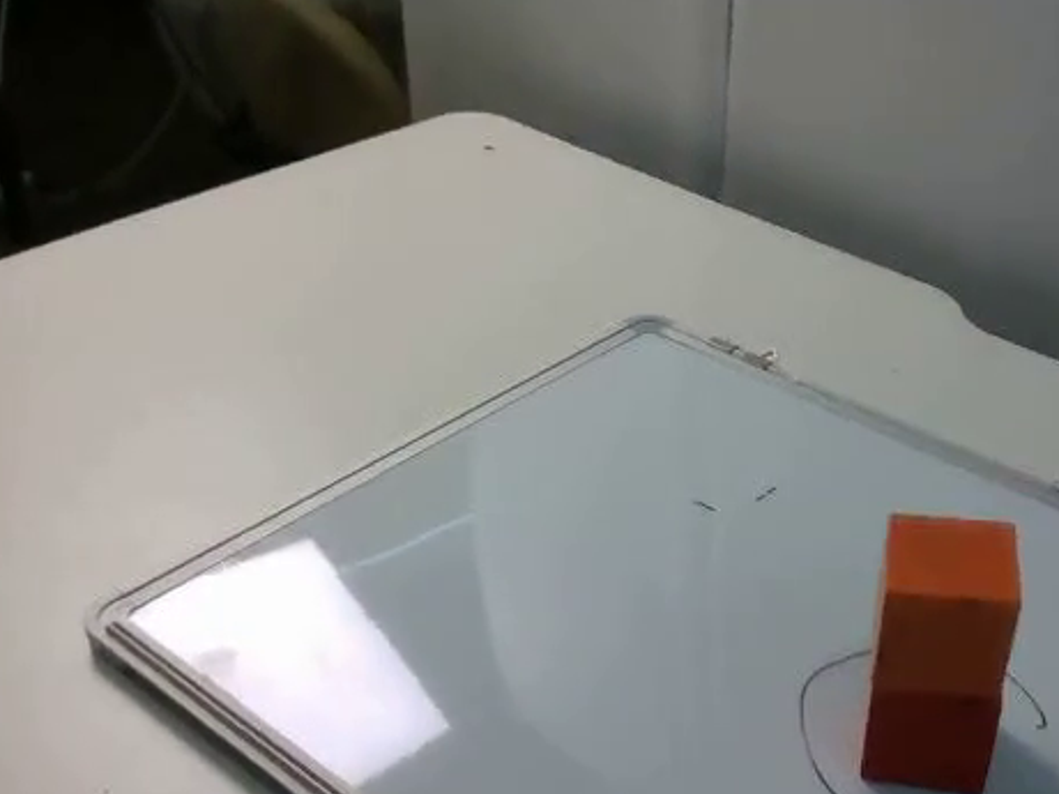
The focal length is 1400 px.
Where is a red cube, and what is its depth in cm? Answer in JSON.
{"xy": [935, 735], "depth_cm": 54.0}
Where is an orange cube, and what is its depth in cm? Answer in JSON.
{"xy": [949, 601], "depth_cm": 50.2}
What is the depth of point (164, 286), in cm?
90.7
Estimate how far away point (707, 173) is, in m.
1.092
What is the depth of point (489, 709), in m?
0.597
